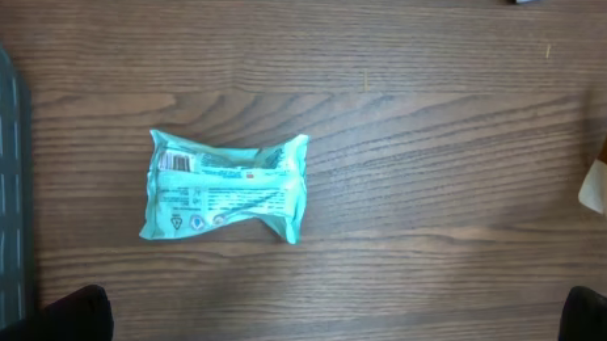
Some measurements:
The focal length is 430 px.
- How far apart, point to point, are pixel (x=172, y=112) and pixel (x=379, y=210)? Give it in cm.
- Roughly 19.2 cm
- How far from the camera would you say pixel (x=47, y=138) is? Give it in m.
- Roughly 0.345 m
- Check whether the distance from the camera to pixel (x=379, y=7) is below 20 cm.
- No
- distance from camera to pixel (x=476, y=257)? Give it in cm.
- Roughly 37.3 cm
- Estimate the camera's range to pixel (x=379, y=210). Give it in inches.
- Roughly 14.5 in
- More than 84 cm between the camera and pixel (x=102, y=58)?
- No
